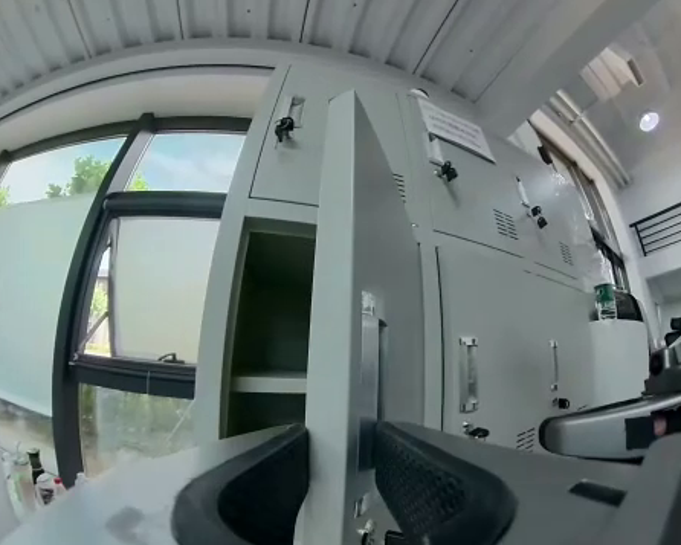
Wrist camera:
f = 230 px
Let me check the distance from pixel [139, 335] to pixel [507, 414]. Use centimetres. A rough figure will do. 137 centimetres
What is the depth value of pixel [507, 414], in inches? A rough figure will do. 11 inches
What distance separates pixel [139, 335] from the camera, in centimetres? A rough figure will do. 86 centimetres
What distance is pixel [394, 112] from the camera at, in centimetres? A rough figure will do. 47 centimetres
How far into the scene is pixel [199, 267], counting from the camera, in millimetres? 1017 millimetres
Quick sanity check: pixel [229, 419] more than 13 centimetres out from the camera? Yes
